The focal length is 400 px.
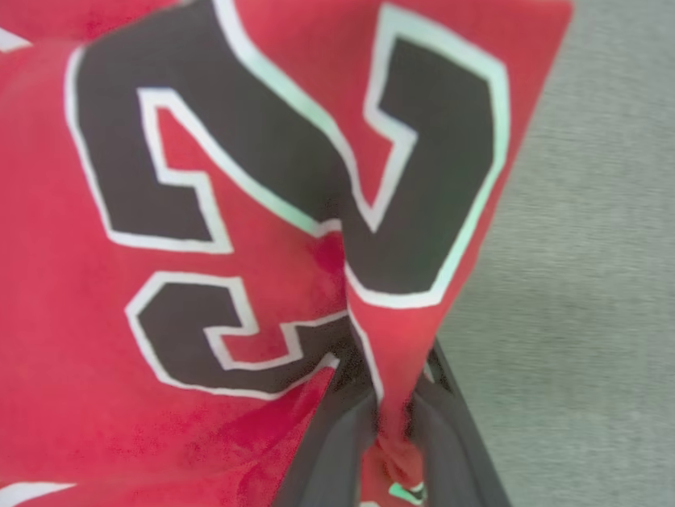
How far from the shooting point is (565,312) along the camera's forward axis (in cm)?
15.3

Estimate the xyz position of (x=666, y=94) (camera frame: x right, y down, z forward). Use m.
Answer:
(0.156, -0.076, 0.169)

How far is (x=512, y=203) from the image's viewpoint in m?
0.16

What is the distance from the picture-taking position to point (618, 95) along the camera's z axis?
168mm

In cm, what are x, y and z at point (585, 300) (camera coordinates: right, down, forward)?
(10.3, 2.0, 15.3)

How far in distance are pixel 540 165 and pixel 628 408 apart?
10.7cm

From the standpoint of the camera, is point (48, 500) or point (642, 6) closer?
point (48, 500)

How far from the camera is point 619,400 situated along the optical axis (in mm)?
148

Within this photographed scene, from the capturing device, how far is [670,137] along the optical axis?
0.543ft

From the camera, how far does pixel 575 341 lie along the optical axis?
0.496 feet

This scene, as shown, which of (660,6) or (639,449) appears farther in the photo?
(660,6)

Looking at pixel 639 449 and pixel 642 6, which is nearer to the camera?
pixel 639 449

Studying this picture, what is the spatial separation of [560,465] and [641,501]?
0.04m

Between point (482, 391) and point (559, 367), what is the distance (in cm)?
3.4

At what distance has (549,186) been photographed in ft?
0.53

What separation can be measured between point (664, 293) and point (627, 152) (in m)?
0.06

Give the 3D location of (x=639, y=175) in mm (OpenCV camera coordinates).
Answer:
(135, -35, 162)

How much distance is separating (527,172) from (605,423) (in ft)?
0.35

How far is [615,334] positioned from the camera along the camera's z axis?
15.1 centimetres

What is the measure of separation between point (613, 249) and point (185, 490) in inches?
7.56

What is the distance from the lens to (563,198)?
160 millimetres
